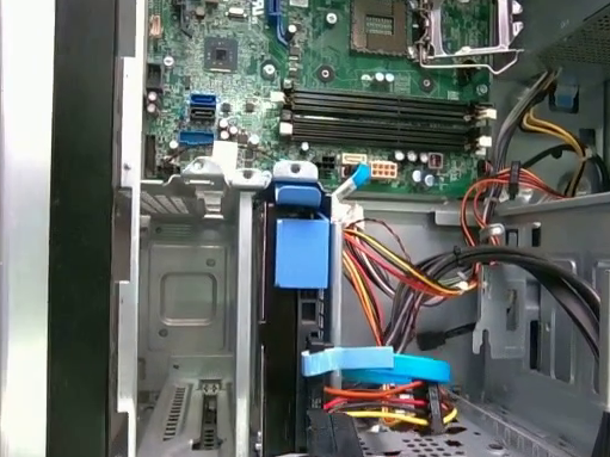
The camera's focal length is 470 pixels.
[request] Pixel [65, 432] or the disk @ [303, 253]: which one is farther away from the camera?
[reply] The disk @ [303, 253]
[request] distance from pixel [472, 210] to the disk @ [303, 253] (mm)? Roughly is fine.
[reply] 212 millimeters
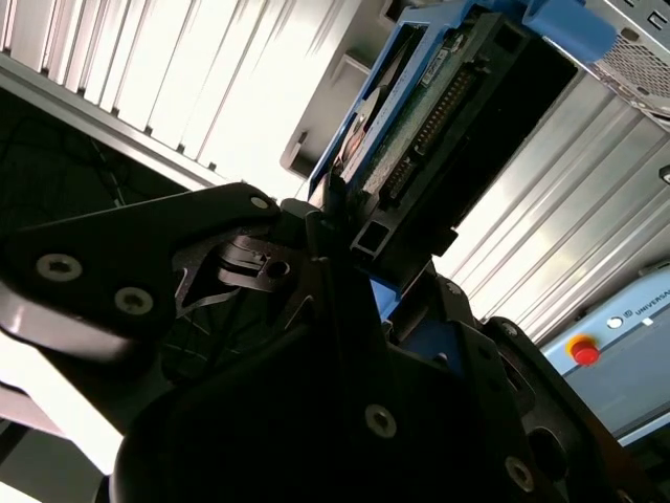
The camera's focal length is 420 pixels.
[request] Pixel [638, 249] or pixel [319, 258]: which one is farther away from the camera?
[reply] Pixel [638, 249]
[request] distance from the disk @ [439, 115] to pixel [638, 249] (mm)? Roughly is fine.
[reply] 512 millimeters
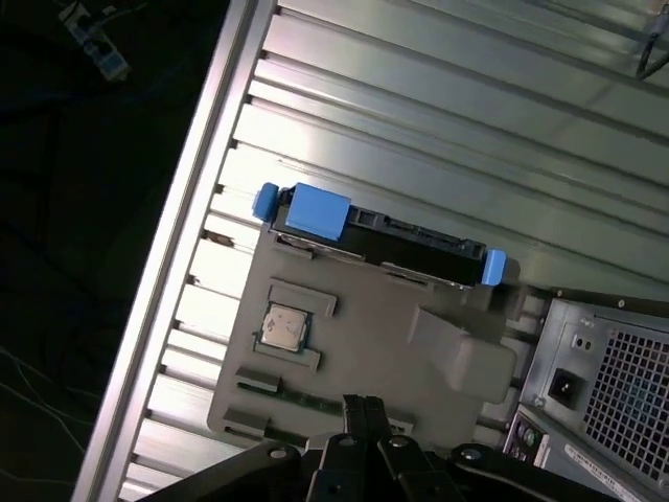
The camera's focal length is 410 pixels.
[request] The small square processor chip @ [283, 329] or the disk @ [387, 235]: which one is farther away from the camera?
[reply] The small square processor chip
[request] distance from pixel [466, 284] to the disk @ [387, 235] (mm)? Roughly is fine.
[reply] 44 millimeters
